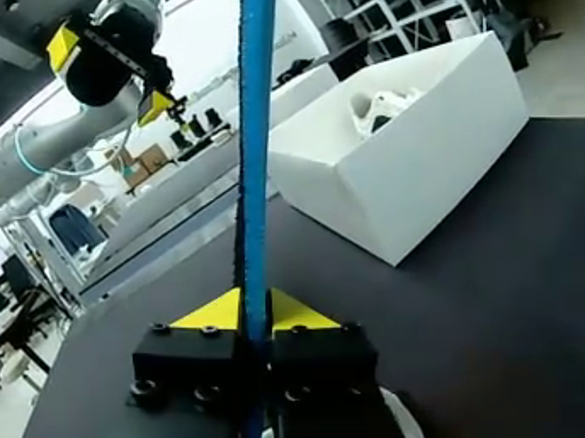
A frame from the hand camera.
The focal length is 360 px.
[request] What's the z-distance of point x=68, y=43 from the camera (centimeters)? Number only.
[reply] 22
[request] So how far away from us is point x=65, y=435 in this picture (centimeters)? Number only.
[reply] 39
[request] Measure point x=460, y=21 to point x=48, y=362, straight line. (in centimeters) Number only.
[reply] 508
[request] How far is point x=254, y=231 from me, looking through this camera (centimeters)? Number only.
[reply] 9
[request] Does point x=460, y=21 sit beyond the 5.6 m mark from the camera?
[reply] No.
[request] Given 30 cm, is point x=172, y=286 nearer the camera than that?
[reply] No.
